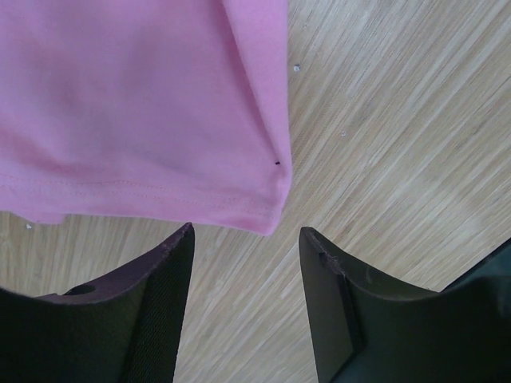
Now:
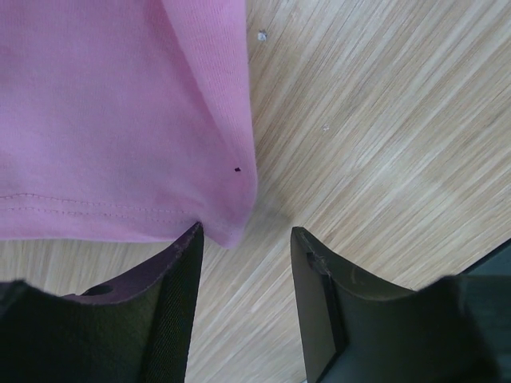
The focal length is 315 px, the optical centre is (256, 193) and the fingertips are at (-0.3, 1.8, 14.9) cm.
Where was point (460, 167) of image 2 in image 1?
[455, 168]
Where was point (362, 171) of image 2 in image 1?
[373, 169]
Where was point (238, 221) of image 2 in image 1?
[276, 208]
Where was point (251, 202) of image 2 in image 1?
[285, 192]
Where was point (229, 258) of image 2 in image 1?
[265, 244]
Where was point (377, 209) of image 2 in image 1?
[388, 203]
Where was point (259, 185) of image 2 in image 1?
[292, 178]
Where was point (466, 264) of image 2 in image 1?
[474, 260]
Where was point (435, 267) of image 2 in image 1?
[445, 262]
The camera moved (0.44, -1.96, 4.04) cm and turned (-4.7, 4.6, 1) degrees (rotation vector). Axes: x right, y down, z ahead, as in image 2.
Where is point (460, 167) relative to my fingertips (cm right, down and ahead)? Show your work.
Same point in image 1: (455, 168)
Lens distortion: small
Corrected for the turn = (455, 168) rotated by (4.7, -4.6, -1) degrees = (422, 140)
Shift in x = 422 - 460 = -38 px
Pixels from centre = 422 - 256 = 166 px
Depth = (focal length * move right - pixels from centre * move ahead) / shift = (315 * 0.44 - 166 * 4.04) / (-38) = (138.6 - 670.64) / (-38) = -532.04 / (-38) = 14.0 cm
Right of the camera = (x - centre x) * depth / focal length = (460 - 256) * 14.0 / 315 = 9.1 cm
Down from the camera = (y - centre y) * depth / focal length = (167 - 193) * 14.0 / 315 = -1.2 cm
Offset = (right, down, depth) - fingertips = (9.1, -1.2, 14.0) - (-0.3, 1.8, 14.9) = (9.4, -3.0, -0.9) cm
Would the fingertips close on that exact spot? no
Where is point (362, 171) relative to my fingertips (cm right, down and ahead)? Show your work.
Same point in image 1: (373, 169)
Lens distortion: small
Corrected for the turn = (373, 169) rotated by (4.7, -4.6, -1) degrees = (345, 142)
Shift in y = 142 - 171 = -29 px
Pixels from centre = 142 - 193 = -51 px
Depth = (focal length * move down - pixels from centre * move ahead) / shift = (315 * (-1.96) - (-51) * 4.04) / (-29) = (-617.4 - (-206.04)) / (-29) = -411.36 / (-29) = 14.2 cm
Right of the camera = (x - centre x) * depth / focal length = (362 - 256) * 14.2 / 315 = 4.8 cm
Down from the camera = (y - centre y) * depth / focal length = (171 - 193) * 14.2 / 315 = -1.0 cm
Offset = (right, down, depth) - fingertips = (4.8, -1.0, 14.2) - (-0.3, 1.8, 14.9) = (5.1, -2.8, -0.7) cm
Would the fingertips close on that exact spot? no
